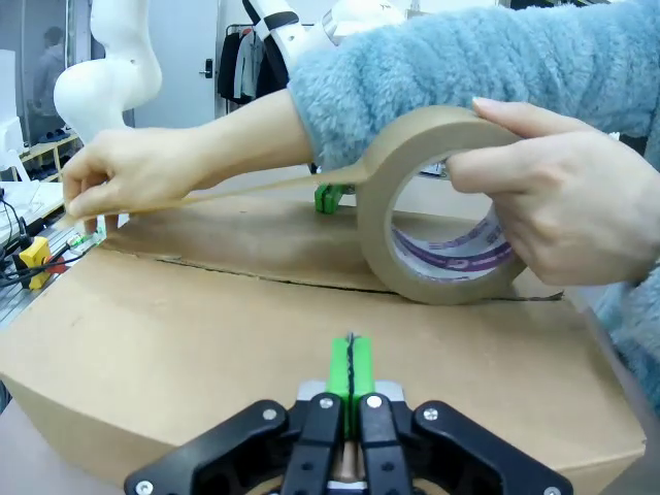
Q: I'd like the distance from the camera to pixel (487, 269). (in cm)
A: 21.4
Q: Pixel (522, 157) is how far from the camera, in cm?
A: 15.7
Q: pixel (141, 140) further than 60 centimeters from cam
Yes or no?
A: No
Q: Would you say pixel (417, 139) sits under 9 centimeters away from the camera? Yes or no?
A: No
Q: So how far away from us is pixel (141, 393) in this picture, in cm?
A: 14.0
